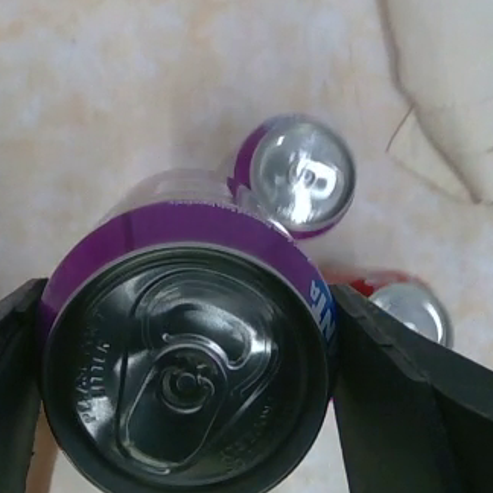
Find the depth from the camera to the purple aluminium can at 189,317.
around 113 mm

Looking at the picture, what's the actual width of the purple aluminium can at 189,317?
around 61 mm

